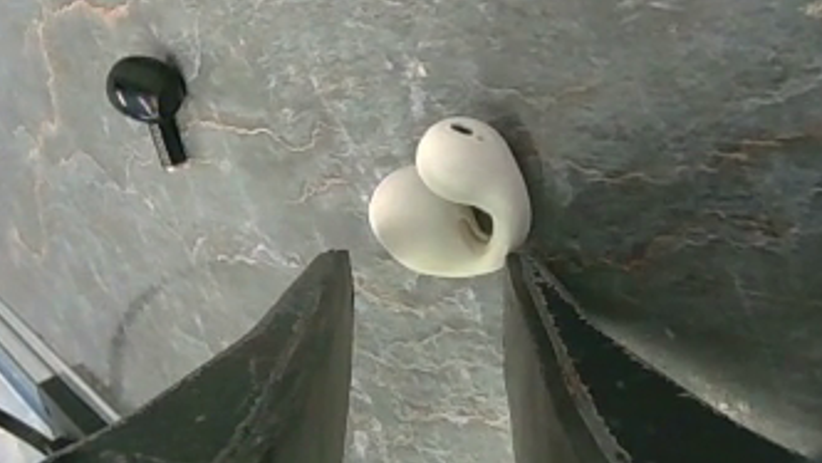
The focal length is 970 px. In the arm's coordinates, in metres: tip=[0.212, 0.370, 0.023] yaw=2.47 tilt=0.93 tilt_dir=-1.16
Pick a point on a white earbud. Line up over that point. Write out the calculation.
White earbud: pixel (451, 216)
Going straight down, the gripper lands at: (440, 269)
Offset right in the image ≈ 0.000 m
Offset up in the image ≈ 0.009 m
Image right, in the arm's axes = (cos(yaw), sin(yaw)) = (cos(2.47), sin(2.47)) = (-0.783, 0.622)
Image up, in the arm's axes = (-sin(yaw), cos(yaw)) = (-0.622, -0.783)
Move = offset right × image right + offset up × image up = 0.000 × (-0.783, 0.622) + 0.009 × (-0.622, -0.783) = (-0.006, -0.007) m
New position = tip + move = (0.212, 0.370) + (-0.006, -0.007) = (0.206, 0.363) m
Distance to move = √((-0.006)² + (-0.007)²) = 0.009 m
Lined up before moving (within 0.02 m)? 0.009 < 0.02, so yes
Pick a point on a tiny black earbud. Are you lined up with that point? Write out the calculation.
Tiny black earbud: pixel (142, 85)
Going straight down, the gripper lands at: (440, 269)
Offset right in the image ≈ -0.107 m
Offset up in the image ≈ -0.006 m, ignoring height (the point only appears above the landing spot because of the viewpoint)
Image right, in the arm's axes = (cos(yaw), sin(yaw)) = (cos(2.47), sin(2.47)) = (-0.783, 0.622)
Image up, in the arm's axes = (-sin(yaw), cos(yaw)) = (-0.622, -0.783)
Move = offset right × image right + offset up × image up = -0.107 × (-0.783, 0.622) + (-0.006) × (-0.622, -0.783) = (0.088, -0.062) m
New position = tip + move = (0.212, 0.370) + (0.088, -0.062) = (0.300, 0.308) m
Distance to move = √(0.088² + (-0.062)²) = 0.108 m
Lined up (within 0.02 m)? 0.108 ≥ 0.02, so no
